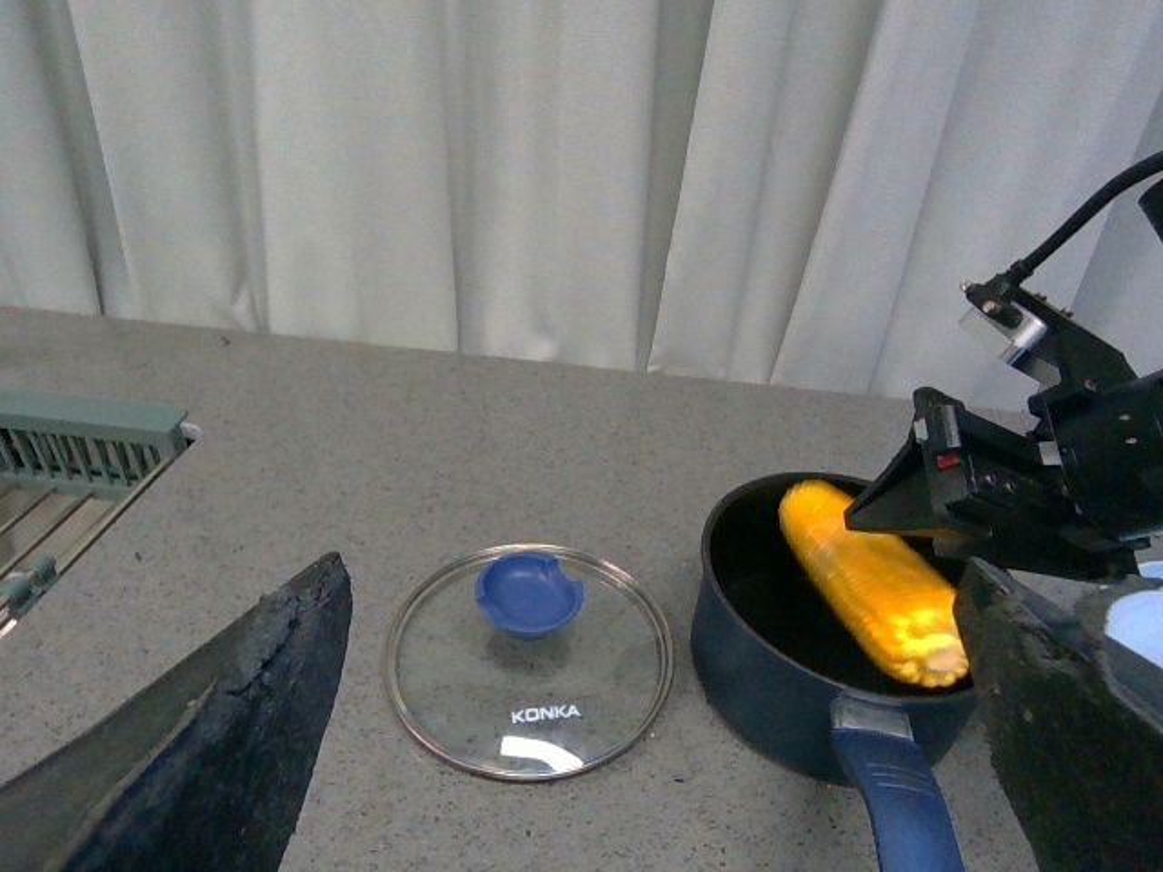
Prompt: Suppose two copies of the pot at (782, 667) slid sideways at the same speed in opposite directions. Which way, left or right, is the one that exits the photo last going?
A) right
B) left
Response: B) left

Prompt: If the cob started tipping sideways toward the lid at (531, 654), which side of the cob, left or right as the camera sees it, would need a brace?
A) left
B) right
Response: A) left

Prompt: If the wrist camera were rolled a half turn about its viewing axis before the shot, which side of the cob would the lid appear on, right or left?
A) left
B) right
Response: B) right

